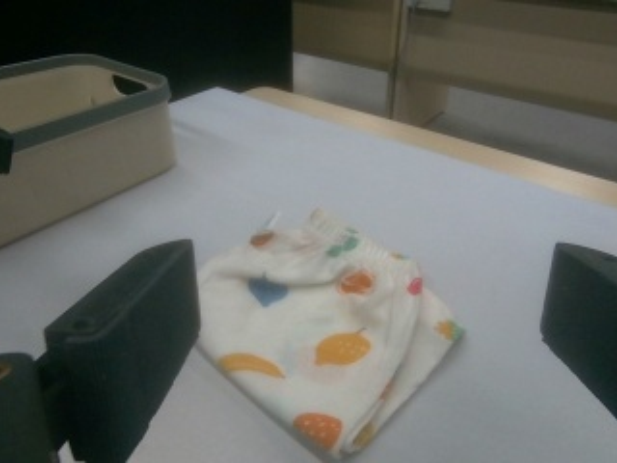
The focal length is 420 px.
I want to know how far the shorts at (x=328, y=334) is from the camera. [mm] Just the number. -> 266
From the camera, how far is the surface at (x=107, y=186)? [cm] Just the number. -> 40.7
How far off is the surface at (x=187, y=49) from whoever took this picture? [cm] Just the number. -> 114.9
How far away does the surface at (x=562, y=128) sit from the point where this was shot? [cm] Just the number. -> 214.2
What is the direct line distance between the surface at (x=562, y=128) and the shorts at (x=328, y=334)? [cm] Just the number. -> 238.1
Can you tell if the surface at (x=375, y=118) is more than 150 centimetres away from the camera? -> Nope
